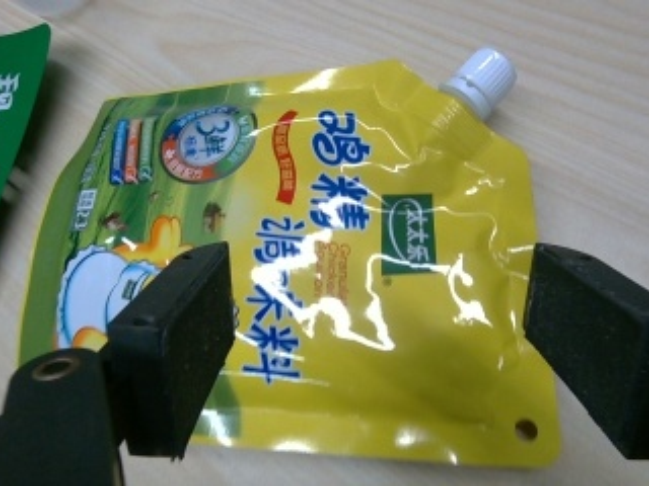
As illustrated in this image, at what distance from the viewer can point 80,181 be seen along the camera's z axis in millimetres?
190

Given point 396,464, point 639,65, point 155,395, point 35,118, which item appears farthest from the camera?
point 35,118

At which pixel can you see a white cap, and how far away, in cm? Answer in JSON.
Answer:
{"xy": [481, 79], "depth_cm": 15.8}

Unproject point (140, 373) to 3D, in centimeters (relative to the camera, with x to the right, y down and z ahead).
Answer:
(-2.7, 2.0, 6.7)

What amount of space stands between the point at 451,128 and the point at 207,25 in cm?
14.6

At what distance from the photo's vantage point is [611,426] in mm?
72

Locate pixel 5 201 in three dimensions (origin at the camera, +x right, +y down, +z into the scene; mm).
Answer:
(-157, -20, 220)

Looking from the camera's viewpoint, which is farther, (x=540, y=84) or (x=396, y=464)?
(x=540, y=84)

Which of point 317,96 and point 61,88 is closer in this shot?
point 317,96

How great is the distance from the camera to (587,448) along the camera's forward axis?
5.29 inches

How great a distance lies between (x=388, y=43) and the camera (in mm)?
201

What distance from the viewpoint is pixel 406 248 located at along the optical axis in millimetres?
155

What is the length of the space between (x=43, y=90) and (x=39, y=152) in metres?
0.040

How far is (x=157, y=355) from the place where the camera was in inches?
2.58

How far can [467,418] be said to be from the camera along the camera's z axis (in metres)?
0.137

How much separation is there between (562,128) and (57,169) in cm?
23.1

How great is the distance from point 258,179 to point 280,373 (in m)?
0.072

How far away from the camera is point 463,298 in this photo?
0.480ft

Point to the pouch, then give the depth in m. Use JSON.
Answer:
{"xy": [335, 233], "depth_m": 0.159}
